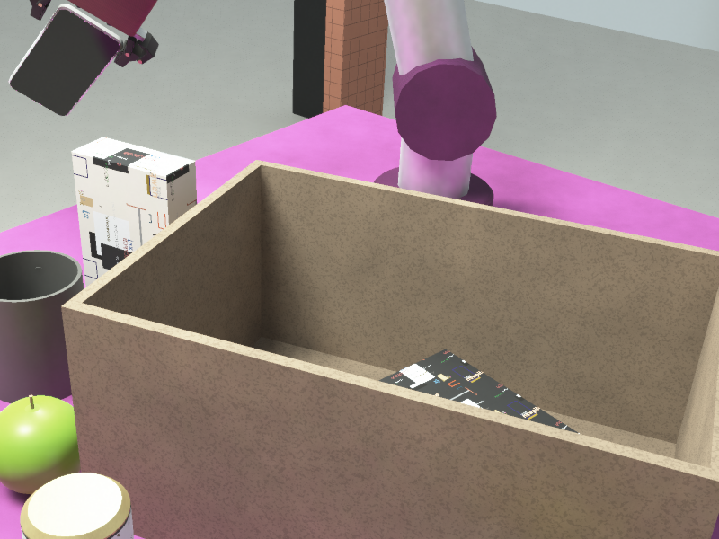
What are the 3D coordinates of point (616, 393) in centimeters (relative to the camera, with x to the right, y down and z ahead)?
(20.3, 9.7, 73.7)

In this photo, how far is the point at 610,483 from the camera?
1.548ft

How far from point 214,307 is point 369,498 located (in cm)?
25.6

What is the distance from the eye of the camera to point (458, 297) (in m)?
0.751

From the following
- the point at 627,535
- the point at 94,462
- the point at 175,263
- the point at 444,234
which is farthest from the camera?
the point at 444,234

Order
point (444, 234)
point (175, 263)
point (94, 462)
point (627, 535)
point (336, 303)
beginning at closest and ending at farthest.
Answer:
point (627, 535) < point (94, 462) < point (175, 263) < point (444, 234) < point (336, 303)

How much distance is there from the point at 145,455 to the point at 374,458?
15.9 cm

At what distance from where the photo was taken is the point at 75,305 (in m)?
0.559

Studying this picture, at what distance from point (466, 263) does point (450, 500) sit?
25.9cm

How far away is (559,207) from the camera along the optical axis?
3.716 ft

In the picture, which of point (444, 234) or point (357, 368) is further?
point (357, 368)

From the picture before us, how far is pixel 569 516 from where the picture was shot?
490mm

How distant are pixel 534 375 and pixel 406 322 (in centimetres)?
11.3

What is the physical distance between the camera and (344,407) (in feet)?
1.683

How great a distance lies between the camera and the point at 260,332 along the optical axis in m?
0.840

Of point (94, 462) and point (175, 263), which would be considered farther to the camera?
point (175, 263)

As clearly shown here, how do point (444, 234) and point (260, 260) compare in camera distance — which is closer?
point (444, 234)

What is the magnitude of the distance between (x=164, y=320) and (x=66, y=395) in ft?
0.490

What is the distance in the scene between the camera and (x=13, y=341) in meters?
0.716

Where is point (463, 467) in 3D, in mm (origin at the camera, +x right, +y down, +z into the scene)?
(56, 106, 501)

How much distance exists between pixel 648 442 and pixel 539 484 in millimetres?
285

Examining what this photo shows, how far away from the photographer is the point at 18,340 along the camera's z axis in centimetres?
71.6

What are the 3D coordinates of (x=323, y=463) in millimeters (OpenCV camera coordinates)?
(-21, 112, 537)
